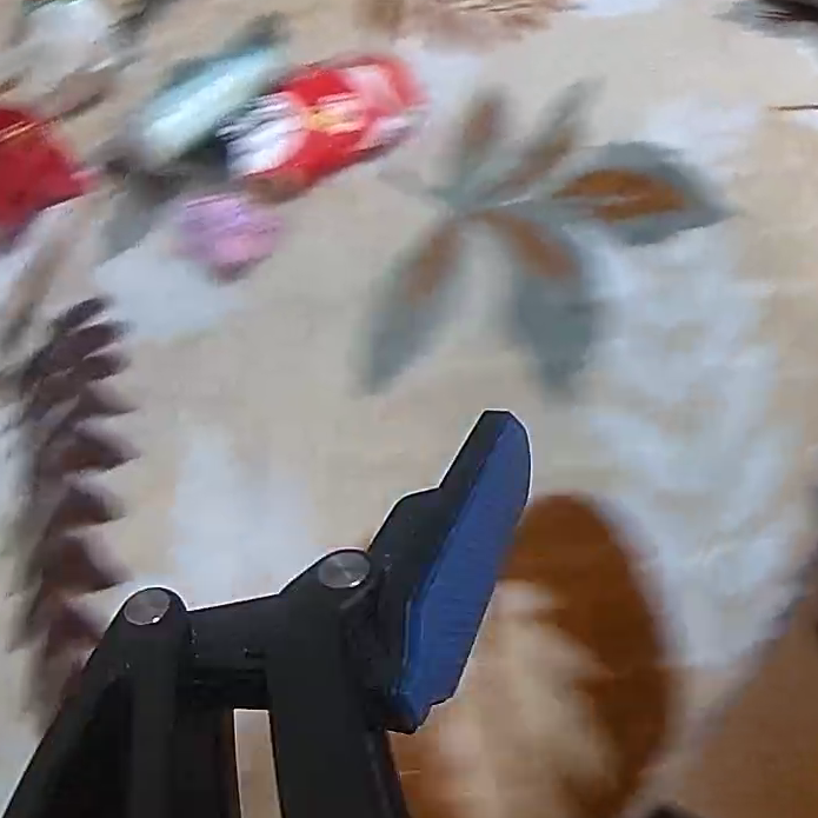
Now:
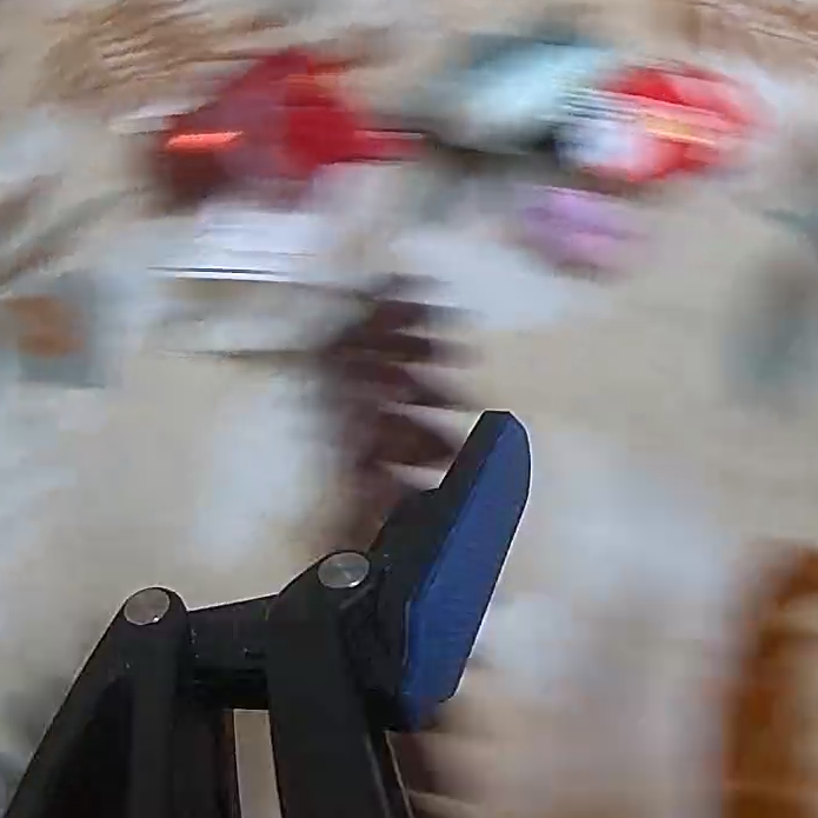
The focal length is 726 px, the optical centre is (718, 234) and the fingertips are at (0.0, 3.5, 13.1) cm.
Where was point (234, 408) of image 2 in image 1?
out of view
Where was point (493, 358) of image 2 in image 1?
[146, 367]
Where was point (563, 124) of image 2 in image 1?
[234, 134]
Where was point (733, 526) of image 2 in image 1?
[334, 513]
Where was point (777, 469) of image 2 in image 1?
[377, 451]
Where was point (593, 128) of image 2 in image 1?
[261, 133]
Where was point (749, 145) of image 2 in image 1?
[415, 124]
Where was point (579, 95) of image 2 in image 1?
[254, 104]
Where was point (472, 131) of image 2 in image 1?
[153, 156]
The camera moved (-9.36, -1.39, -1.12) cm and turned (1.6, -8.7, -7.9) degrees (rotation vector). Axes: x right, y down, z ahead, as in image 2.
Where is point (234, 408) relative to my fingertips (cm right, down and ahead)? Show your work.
Same point in image 1: out of view, so can't triangulate
Depth: about 18.3 cm
Right of the camera: about -15.0 cm
Down from the camera: about 5.4 cm
Offset = (right, down, depth) - fingertips = (-15.0, 5.4, 18.3) - (0.0, 3.5, 13.1) = (-15.0, 1.9, 5.2) cm
If I closed now, would that point be between the fingertips? no
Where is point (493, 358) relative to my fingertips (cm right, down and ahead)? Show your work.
Same point in image 1: (146, 367)
Lens distortion: too large to triangulate
Depth: about 22.1 cm
Right of the camera: about -7.2 cm
Down from the camera: about 3.9 cm
Offset = (right, down, depth) - fingertips = (-7.2, 3.9, 22.1) - (0.0, 3.5, 13.1) = (-7.2, 0.4, 9.0) cm
If I closed now, would that point be between the fingertips? no
